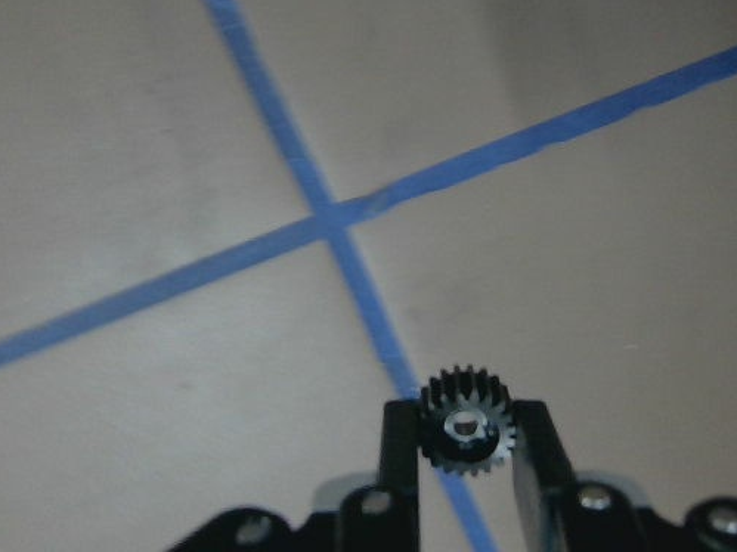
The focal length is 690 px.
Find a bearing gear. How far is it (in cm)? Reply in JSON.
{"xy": [464, 403], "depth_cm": 14.5}
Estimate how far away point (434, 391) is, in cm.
15.0
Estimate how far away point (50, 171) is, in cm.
24.9
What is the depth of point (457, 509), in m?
0.298
